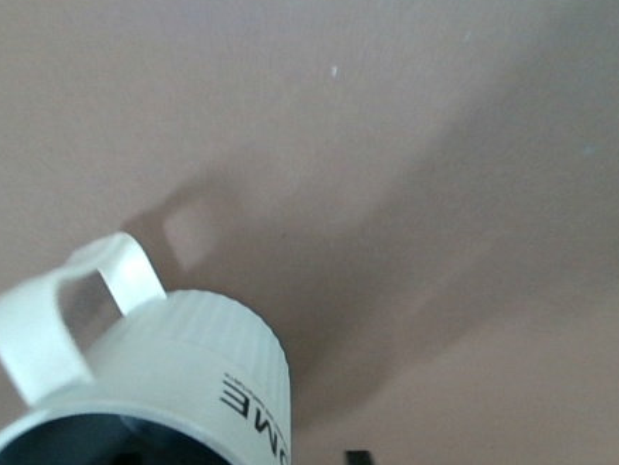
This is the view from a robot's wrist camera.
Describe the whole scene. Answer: Most of the frame is a plain brownish-pink surface with a few tiny light specks and soft shadows stretching to the upper right. A white, ribbed, cup-like object with a handle, a dark interior and black lettering is cut off at the lower left. A small dark piece of something pokes in at the bottom edge.
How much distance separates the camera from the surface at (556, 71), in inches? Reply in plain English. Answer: The distance between the camera and the surface at (556, 71) comes out to 7.7 inches.
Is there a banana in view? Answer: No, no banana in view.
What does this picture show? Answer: A white cup-like container with a handle and dark lettering sits at the lower left on a plain brownish surface, casting a shadow.
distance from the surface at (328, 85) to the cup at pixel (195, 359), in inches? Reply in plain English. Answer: The actual distance between the surface at (328, 85) and the cup at pixel (195, 359) is close to 4.2 inches.
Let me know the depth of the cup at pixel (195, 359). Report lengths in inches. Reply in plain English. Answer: The cup at pixel (195, 359) has a depth from the camera of 5.7 inches.
